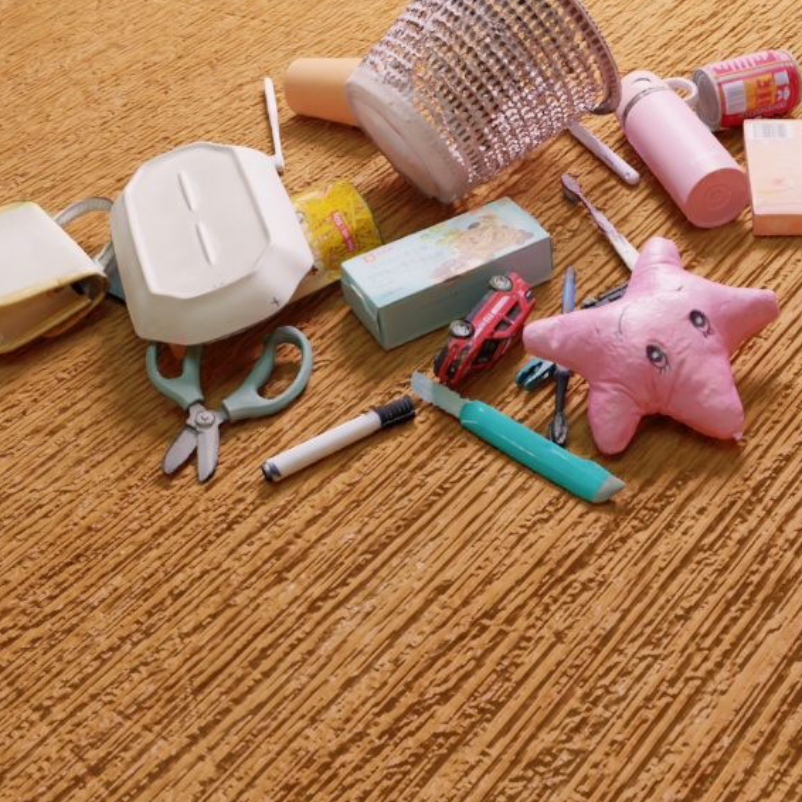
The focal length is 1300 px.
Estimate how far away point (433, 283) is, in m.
1.101
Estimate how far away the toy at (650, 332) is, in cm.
100.8
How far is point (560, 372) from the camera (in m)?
1.036
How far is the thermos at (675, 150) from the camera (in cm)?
123.5
